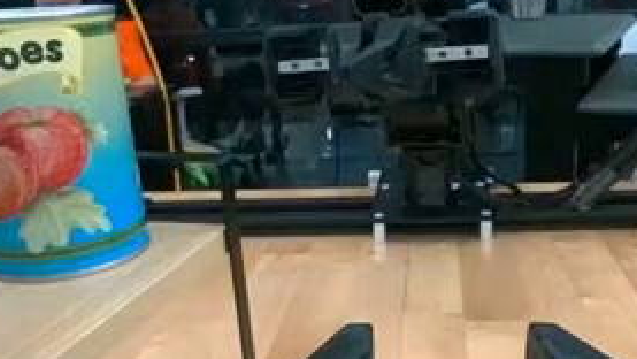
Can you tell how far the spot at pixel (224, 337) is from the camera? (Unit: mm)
566 mm
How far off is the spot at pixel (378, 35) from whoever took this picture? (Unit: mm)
581 mm
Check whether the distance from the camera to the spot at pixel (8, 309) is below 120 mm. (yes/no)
no
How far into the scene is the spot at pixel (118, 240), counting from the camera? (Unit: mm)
300 mm
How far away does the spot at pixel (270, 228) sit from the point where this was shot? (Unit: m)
0.797 m
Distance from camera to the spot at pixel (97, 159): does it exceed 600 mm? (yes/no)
no
